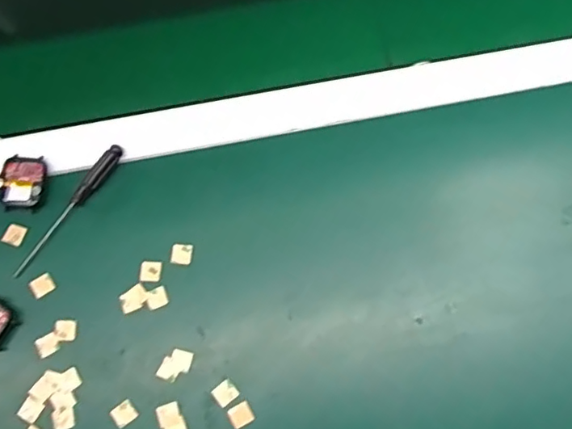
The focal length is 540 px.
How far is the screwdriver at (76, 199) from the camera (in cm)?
45.1
